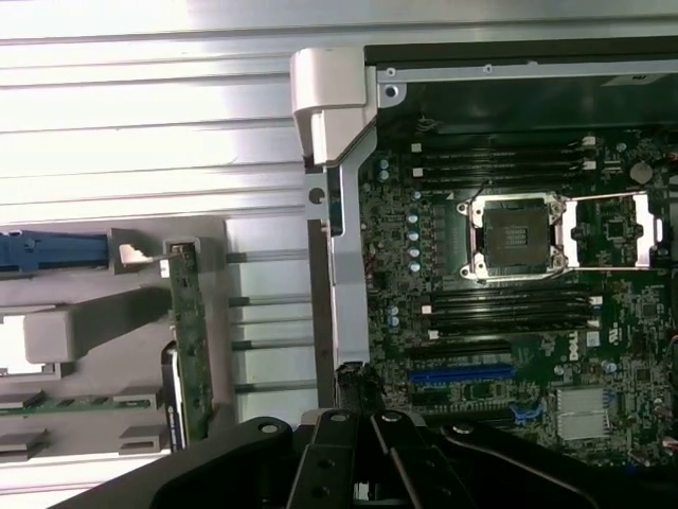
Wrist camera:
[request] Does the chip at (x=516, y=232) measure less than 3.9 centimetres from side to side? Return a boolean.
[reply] false
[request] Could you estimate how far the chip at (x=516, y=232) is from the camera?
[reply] 36.2 centimetres
